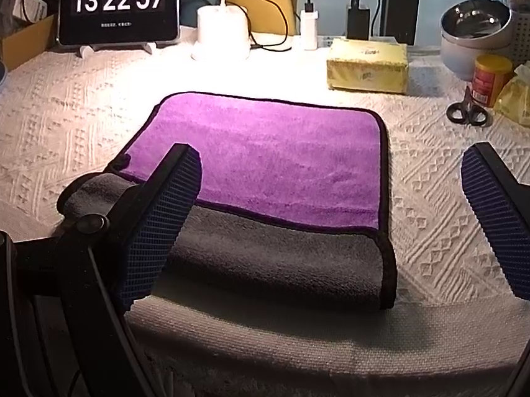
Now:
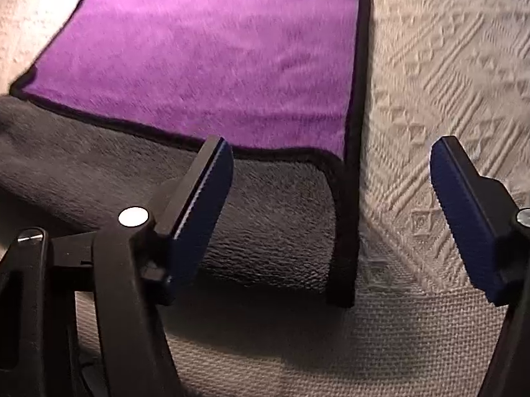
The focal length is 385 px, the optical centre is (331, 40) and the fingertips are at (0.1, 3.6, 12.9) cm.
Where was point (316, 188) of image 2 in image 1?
[368, 247]
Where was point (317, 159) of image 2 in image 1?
[367, 232]
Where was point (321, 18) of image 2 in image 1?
[356, 149]
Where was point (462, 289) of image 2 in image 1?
[451, 303]
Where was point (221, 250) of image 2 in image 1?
[317, 279]
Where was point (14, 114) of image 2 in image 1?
[122, 189]
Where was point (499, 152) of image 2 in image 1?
[471, 234]
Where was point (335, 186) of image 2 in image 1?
[381, 245]
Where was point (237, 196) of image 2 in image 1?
[318, 252]
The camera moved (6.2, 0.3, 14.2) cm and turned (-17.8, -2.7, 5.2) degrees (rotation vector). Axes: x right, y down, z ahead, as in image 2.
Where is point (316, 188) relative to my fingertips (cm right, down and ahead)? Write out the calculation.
In image 1: (368, 247)
Lens distortion: too large to triangulate
Depth by eye ~ 16.8 cm
Right of the camera ~ -0.7 cm
Down from the camera ~ 6.8 cm
Offset = (right, down, depth) - fingertips = (-0.7, 6.8, 16.8) - (0.1, 3.6, 12.9) = (-0.8, 3.2, 3.9) cm
If I closed now, would that point be between the fingertips? no
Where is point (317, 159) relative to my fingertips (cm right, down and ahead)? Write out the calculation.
In image 1: (367, 232)
Lens distortion: too large to triangulate
Depth by eye ~ 18.1 cm
Right of the camera ~ -0.7 cm
Down from the camera ~ 5.8 cm
Offset = (right, down, depth) - fingertips = (-0.7, 5.8, 18.1) - (0.1, 3.6, 12.9) = (-0.8, 2.2, 5.2) cm
If I closed now, would that point be between the fingertips? no
